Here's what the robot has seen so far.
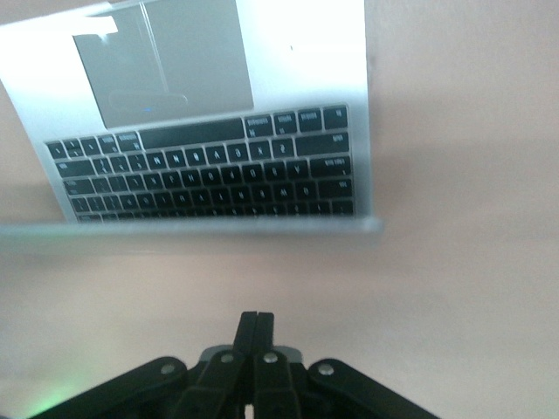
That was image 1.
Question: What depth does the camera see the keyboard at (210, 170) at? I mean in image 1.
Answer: 28.6 cm

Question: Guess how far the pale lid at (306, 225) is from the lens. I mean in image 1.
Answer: 29.1 cm

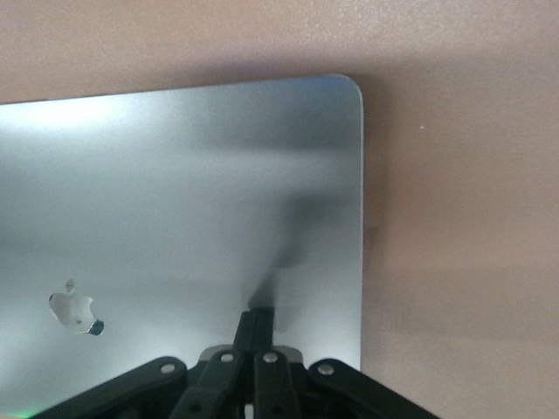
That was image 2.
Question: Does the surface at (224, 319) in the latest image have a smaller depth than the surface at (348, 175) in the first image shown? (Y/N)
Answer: Y

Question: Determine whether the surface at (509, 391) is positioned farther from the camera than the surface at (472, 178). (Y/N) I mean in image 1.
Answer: Y

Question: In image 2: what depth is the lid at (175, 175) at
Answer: 13.8 cm

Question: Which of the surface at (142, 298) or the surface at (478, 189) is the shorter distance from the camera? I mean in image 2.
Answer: the surface at (478, 189)

